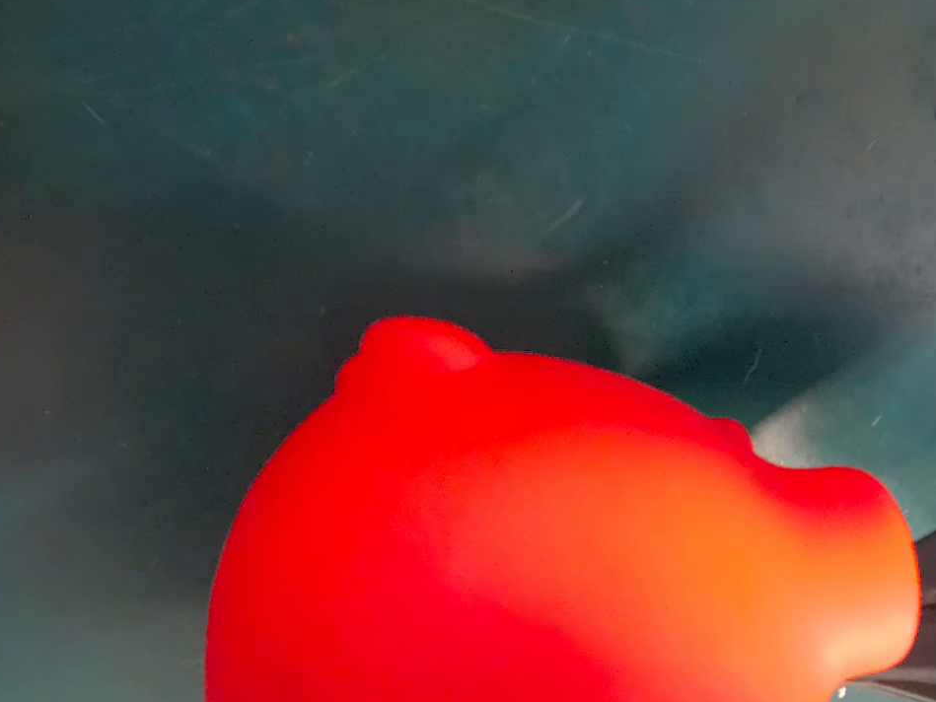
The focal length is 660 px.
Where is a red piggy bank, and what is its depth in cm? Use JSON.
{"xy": [546, 617], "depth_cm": 8.2}
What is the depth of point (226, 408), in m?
0.142
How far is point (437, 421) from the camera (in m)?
0.091
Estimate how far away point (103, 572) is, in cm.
14.2
